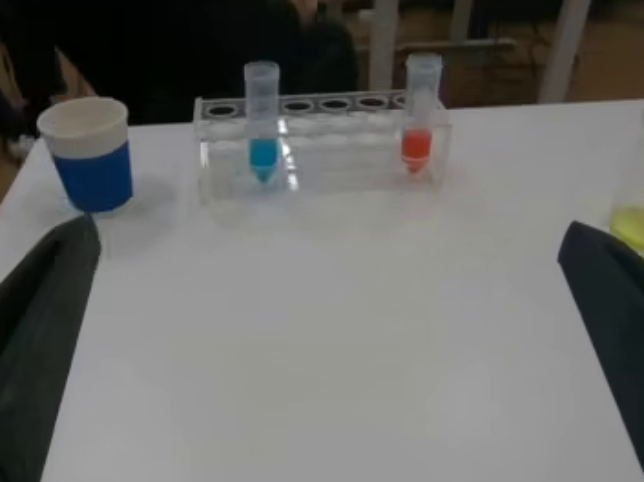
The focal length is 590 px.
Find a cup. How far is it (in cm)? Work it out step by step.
Location: (83, 123)
Edge pixels: (54, 157), (129, 152)
Size in pixels = sqrt((129 - 54)^2 + (157 - 152)^2) = 75 px
Actual size: about 6.3 cm
Distance = focal length * actual size / size in pixels = 590 * 6.3 / 75 = 49.6 cm
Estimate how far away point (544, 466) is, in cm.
34.5
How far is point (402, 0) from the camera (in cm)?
338.2
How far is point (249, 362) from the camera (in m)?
0.41
